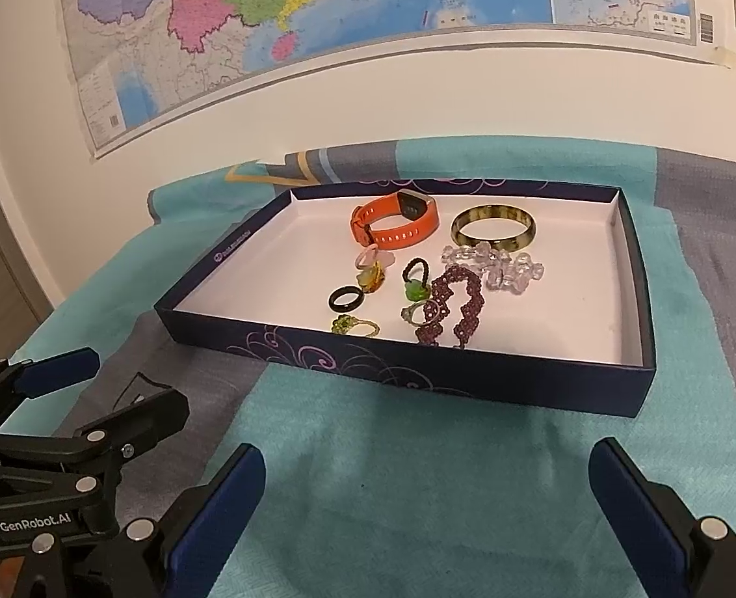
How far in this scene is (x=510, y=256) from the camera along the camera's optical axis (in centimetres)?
24.2

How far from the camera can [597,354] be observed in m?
0.172

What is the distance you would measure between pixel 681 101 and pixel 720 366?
0.264 metres

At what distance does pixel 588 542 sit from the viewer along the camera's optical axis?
0.105 m

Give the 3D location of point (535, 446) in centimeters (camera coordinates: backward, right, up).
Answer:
(-14.5, 6.8, -6.0)

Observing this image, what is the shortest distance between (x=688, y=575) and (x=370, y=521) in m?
0.118

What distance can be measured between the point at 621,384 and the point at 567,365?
0.025 metres

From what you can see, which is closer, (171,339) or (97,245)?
(171,339)

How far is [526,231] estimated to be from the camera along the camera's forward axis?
0.847 feet

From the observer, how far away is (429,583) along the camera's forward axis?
112mm

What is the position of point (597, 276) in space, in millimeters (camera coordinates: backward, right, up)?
(-218, 141, 16)

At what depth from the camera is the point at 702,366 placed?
0.475 ft

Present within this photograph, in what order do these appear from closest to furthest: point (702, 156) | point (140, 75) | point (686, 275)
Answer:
point (686, 275), point (702, 156), point (140, 75)

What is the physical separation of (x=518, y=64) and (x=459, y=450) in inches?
13.15

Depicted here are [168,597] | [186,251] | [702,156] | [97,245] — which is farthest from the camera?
[97,245]

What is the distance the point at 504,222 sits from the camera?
0.293 metres

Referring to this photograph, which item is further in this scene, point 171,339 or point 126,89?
point 126,89

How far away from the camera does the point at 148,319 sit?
312 mm

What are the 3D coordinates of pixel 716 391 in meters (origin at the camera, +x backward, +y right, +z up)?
(-0.131, 0.163, -0.041)

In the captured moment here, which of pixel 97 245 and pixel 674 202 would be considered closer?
pixel 674 202

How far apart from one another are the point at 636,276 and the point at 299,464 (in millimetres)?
196

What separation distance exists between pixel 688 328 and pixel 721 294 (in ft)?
0.163

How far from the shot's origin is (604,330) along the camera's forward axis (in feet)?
0.599
